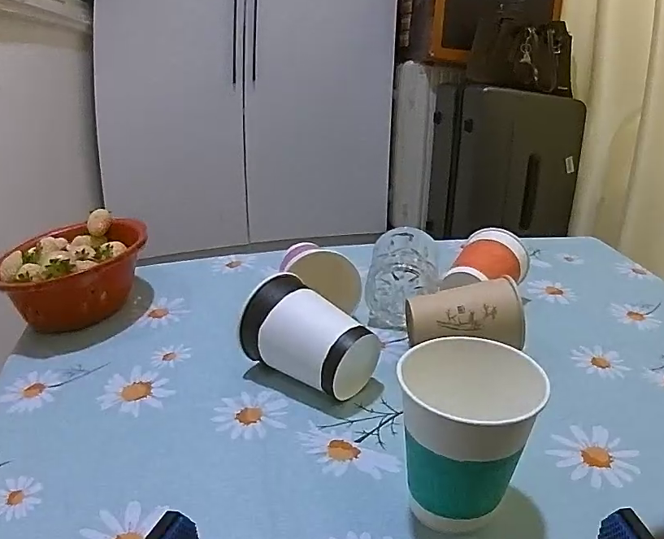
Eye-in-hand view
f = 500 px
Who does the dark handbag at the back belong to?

Can't tell from the photo

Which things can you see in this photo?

Paper cups, a clear glass, a fruit bowl, a table with a daisy cloth, a cabinet, a suitcase, a bag and a curtain

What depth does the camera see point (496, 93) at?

Roughly 1.23 meters from the viewpoint.

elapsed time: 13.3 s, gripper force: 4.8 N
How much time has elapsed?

13.3 s

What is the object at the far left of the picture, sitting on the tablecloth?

A reddish bowl of pale strawberries

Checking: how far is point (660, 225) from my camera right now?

It's about 1.10 meters away.

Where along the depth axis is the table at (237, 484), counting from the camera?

Roughly 0.28 meters.

